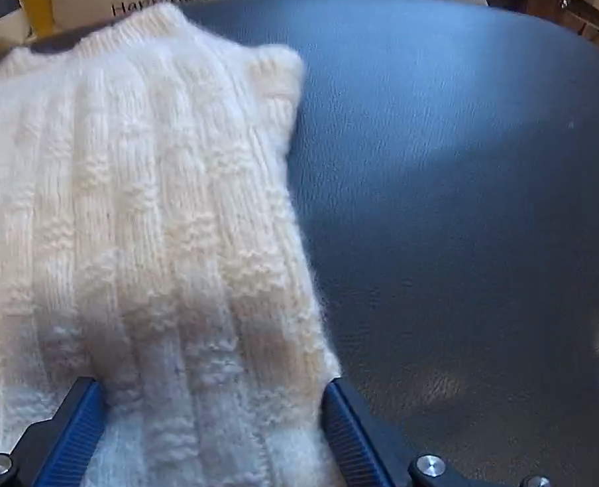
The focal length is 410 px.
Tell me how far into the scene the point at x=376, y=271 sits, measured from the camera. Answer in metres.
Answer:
It's 0.151 metres away.
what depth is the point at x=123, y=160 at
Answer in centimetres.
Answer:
Approximately 12.4 centimetres.
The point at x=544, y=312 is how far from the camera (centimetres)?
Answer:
Approximately 14.4 centimetres.
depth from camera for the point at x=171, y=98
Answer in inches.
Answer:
5.5 inches from the camera.
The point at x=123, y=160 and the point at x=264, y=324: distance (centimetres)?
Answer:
Close to 7.2 centimetres.
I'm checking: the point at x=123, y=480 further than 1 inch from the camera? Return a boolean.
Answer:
True
